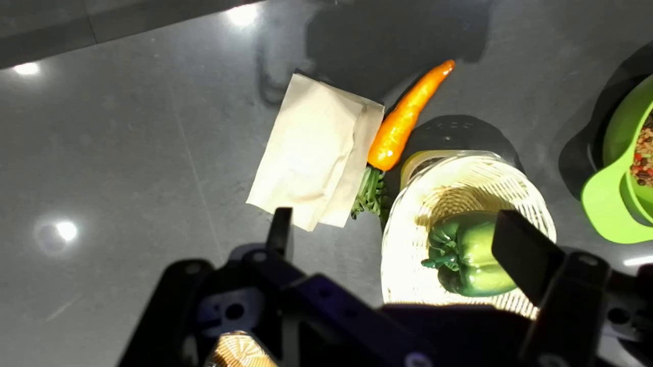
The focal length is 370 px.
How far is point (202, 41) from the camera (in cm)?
42.6
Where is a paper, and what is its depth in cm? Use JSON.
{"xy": [311, 167], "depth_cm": 42.9}
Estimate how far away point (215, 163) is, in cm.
45.8
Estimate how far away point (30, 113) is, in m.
0.454
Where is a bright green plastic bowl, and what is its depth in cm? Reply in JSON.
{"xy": [615, 198], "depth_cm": 35.9}
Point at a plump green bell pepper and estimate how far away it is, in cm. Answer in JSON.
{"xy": [472, 276], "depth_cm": 32.4}
